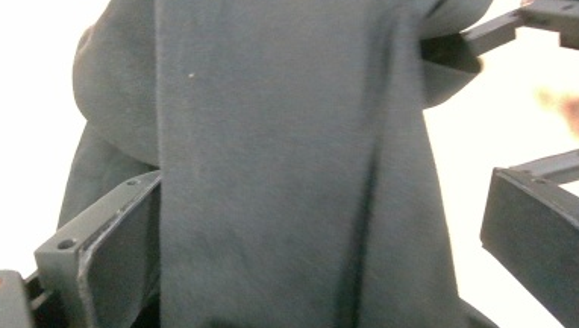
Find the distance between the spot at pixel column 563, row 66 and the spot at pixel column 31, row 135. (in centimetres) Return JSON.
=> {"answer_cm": 37}
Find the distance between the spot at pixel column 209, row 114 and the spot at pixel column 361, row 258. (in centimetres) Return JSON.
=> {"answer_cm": 5}
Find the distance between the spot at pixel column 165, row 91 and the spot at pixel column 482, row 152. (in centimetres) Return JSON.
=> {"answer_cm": 21}
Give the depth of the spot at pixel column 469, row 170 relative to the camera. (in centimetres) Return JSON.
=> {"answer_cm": 20}
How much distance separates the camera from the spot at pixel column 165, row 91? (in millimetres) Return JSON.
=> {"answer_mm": 77}
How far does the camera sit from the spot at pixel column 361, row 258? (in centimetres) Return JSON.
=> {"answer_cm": 8}
